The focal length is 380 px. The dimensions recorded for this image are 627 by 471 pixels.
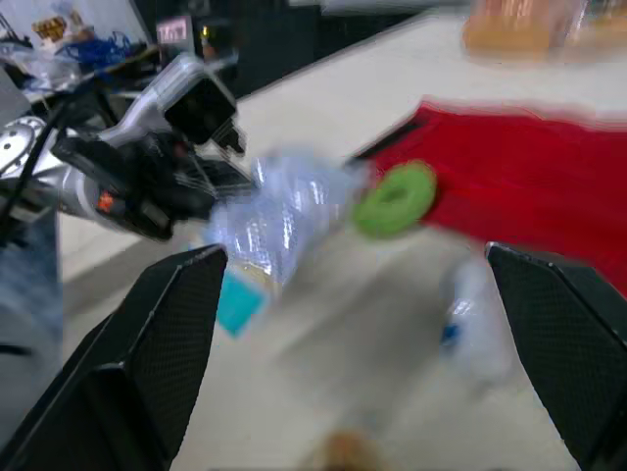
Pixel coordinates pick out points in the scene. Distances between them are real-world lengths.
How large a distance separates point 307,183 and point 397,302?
4.26 inches

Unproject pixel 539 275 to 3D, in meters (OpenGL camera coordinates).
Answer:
(0.046, -0.009, -0.078)

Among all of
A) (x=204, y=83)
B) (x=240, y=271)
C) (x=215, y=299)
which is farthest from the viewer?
(x=204, y=83)

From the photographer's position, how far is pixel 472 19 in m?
0.550

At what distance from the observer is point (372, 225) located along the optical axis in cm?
30.4

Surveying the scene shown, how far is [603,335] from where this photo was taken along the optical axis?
0.199ft

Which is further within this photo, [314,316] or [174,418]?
[314,316]

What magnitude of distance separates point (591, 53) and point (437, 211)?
35.0 centimetres

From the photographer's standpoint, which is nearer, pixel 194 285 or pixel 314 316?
pixel 194 285

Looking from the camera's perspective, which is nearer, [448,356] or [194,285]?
[194,285]

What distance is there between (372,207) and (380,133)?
0.579 feet

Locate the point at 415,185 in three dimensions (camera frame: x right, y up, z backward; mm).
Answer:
(82, 39, -315)

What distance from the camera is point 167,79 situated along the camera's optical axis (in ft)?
0.828

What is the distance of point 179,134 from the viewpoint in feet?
0.876

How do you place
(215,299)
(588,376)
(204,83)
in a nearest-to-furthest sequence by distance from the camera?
(588,376) < (215,299) < (204,83)

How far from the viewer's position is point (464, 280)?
236mm

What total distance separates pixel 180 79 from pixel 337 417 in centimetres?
22.6

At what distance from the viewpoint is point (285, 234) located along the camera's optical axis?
185 mm

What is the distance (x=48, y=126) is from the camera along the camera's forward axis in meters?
0.272

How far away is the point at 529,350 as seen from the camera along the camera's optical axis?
8.3 cm

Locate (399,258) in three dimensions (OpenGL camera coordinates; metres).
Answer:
(0.063, -0.019, -0.289)

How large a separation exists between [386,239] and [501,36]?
385mm

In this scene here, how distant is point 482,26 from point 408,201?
38.0 centimetres
